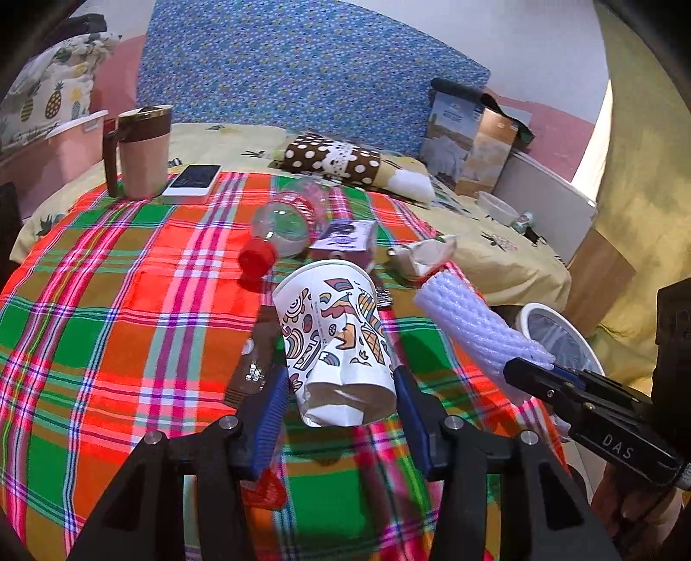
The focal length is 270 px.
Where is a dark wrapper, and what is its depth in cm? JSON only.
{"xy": [255, 363], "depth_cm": 16.3}
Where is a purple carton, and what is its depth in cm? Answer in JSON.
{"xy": [346, 237], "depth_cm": 24.4}
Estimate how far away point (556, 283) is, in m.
0.791
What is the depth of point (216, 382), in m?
0.152
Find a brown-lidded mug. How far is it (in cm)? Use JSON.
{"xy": [138, 151], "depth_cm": 23.1}
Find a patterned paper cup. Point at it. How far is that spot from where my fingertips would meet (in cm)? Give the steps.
Where the fingertips would meet: pixel (342, 372), depth ≈ 13.1 cm
Patterned paper cup: pixel (335, 341), depth ≈ 10.6 cm
Ahead = object depth - fingertip depth = 10.6 - 13.1 = -2.5 cm
Right of the fingertips ≈ -0.3 cm
Down from the fingertips ≈ -1.9 cm
Total distance = √(ahead² + right² + down²) = √((-2.5)² + (-0.3)² + (-1.9)²) = 3.2 cm
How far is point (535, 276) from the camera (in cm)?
76.5
